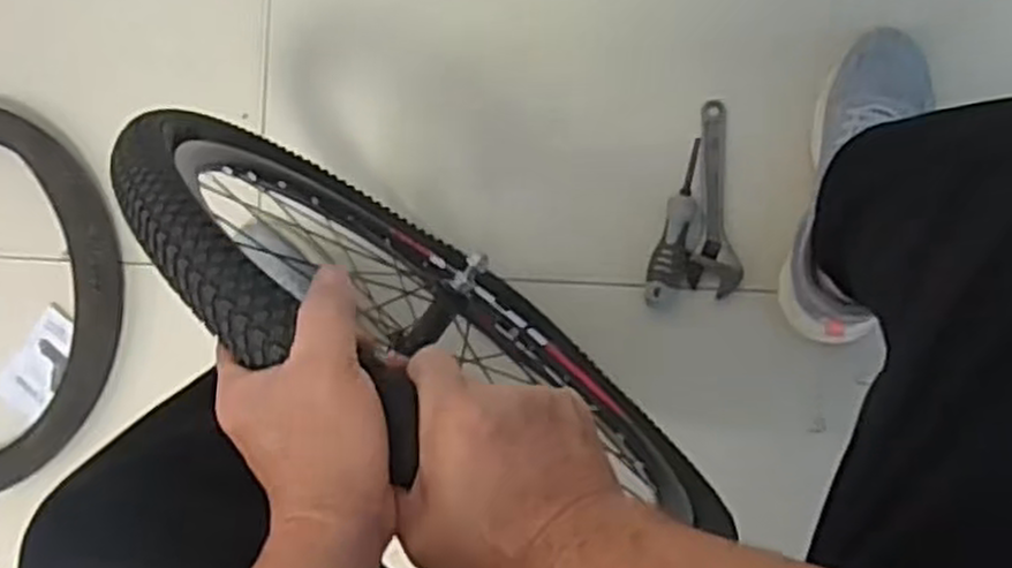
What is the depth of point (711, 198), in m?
0.848
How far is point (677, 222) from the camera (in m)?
0.833
